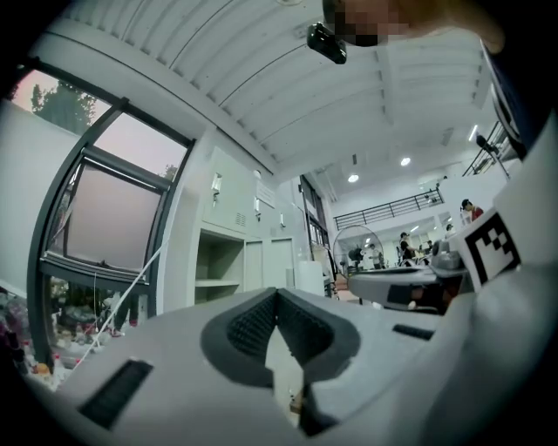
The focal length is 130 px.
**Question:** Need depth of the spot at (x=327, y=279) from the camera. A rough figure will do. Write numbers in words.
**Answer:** one hundred ninety centimetres

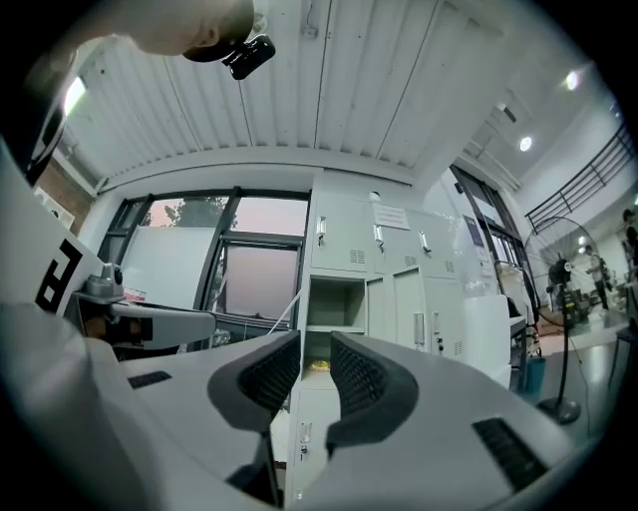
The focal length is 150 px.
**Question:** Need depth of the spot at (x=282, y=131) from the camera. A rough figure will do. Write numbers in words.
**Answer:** one hundred twenty-eight centimetres

